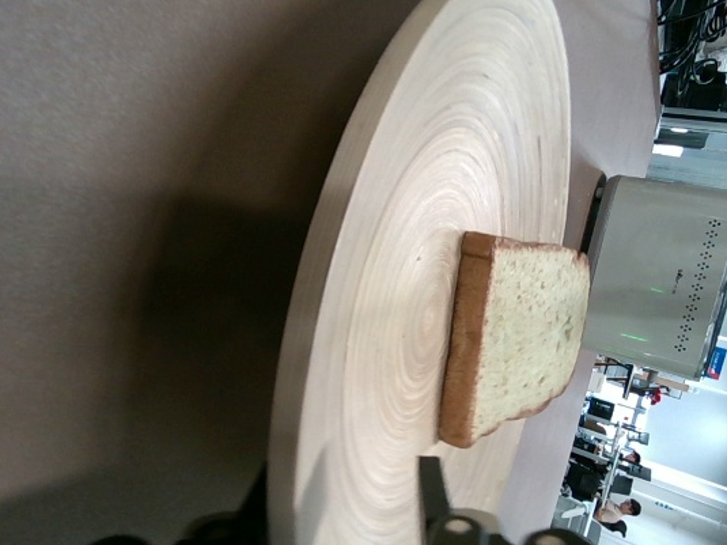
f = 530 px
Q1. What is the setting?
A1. It is a table in a bright indoor workspace that looks like an office or lab.

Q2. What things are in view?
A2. A slice of bread, a round wooden board, a silver toaster-like appliance, cables, parts of a black gripper, and people and desks in the background.

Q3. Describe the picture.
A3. A sideways view shows a thick slice of bread on a round pale wooden board, with a silver appliance and a busy office-like room behind it.

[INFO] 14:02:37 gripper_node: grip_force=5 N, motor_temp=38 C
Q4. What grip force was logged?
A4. The logged grip force was 5 N.

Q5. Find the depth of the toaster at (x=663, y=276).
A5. 0.635 m.

